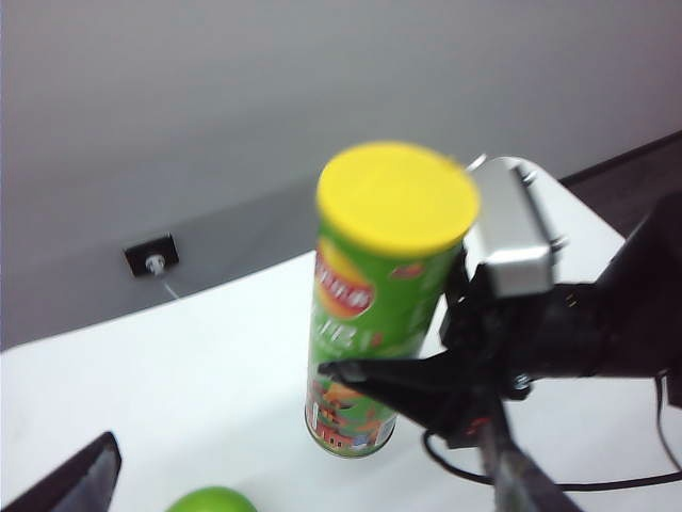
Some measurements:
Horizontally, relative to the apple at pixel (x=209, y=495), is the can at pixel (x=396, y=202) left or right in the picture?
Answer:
right
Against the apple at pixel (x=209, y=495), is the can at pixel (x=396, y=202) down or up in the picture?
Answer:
up
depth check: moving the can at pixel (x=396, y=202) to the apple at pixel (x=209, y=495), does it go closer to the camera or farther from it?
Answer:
farther
